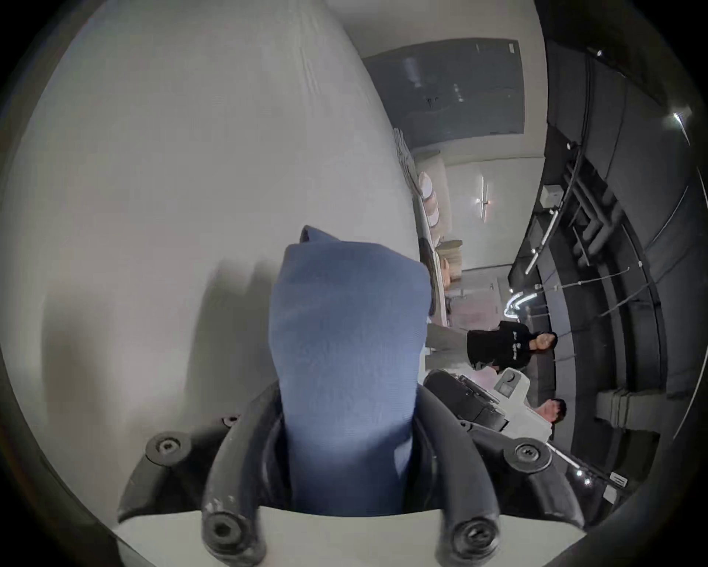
Given the surface at (464, 136) and the surface at (236, 174), the farther one from the lens is the surface at (464, 136).
The Euclidean distance from the surface at (464, 136) to the surface at (485, 262) measures 3.777 m.
The actual distance between the surface at (254, 154) and the surface at (212, 139) is close to 0.042 m.
Comparing the surface at (485, 262) and the surface at (212, 139), the more distant object is the surface at (485, 262).
Comparing the surface at (214, 179) with the surface at (476, 198), the object at greater depth is the surface at (476, 198).
Relative to the camera, the surface at (254, 154) sits at a depth of 0.141 m.
